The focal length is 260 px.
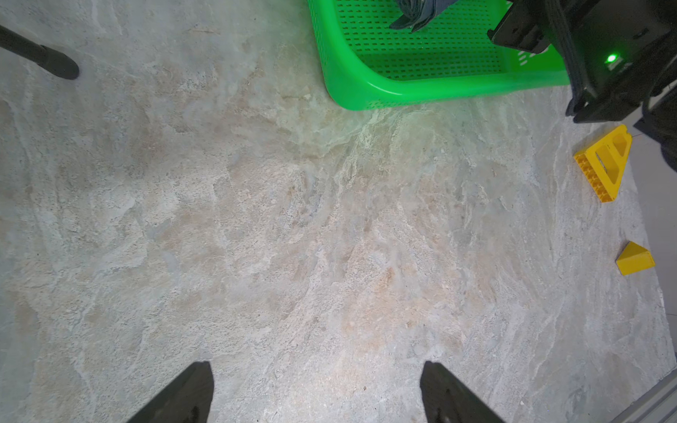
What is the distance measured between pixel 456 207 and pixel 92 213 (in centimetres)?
39.3

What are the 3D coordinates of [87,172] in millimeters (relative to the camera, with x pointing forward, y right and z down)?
(206, -214, -31)

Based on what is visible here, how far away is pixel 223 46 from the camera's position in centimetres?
25.9

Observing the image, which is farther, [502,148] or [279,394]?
[502,148]

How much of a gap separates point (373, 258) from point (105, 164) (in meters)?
0.273

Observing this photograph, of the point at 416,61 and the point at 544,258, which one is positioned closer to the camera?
the point at 416,61

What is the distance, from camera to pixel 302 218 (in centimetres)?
27.2

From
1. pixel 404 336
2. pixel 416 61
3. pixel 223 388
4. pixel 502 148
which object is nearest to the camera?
pixel 223 388

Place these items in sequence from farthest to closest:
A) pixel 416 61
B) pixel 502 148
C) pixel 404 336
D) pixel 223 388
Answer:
pixel 502 148, pixel 416 61, pixel 404 336, pixel 223 388

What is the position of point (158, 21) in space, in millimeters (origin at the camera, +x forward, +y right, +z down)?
(238, -172, -170)

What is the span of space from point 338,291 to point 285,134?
0.169 meters

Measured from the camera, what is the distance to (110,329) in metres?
0.200

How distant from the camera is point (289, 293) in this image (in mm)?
259

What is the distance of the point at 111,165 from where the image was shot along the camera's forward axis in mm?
213

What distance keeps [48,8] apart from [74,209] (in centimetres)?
16.4

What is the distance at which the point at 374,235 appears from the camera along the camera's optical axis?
30.1 centimetres

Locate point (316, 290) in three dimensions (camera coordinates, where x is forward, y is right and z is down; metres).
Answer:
(0.269, -0.024, 0.079)

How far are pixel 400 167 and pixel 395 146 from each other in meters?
0.024

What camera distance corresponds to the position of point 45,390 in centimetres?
18.1

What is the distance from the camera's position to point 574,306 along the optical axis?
0.415 meters

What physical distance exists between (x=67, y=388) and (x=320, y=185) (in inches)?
10.61

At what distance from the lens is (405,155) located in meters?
0.327

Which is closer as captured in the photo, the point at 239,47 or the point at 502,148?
the point at 239,47
